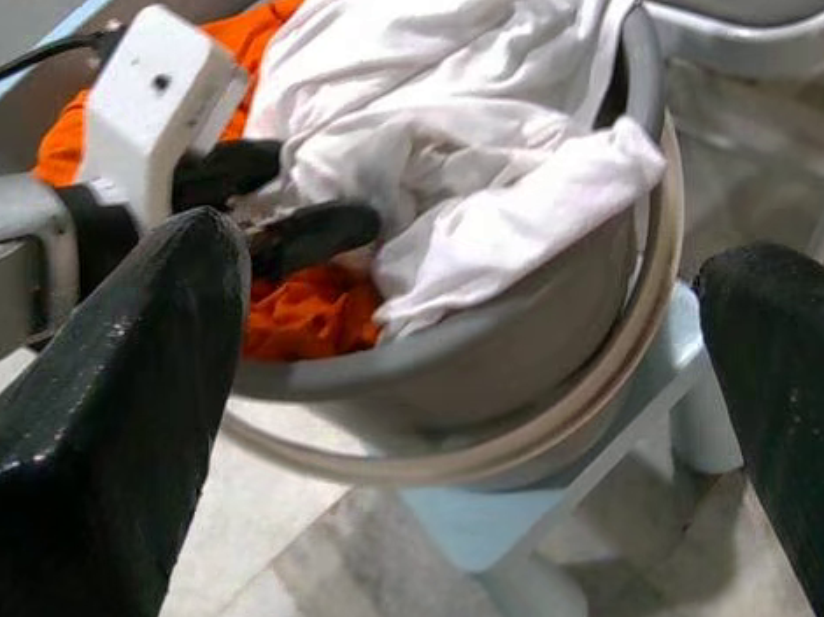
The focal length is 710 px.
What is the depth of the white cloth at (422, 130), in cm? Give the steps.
True span ≈ 19.6 cm
Endpoints: (269, 199), (616, 43)
Span in the image = √((616 - 269)² + (199 - 43)²) = 380 px
Depth = focal length × true span / span in the image = 710 × 19.6 / 380 = 36.6 cm
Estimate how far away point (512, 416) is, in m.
0.38
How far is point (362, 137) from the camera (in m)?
0.33
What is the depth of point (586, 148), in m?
0.30
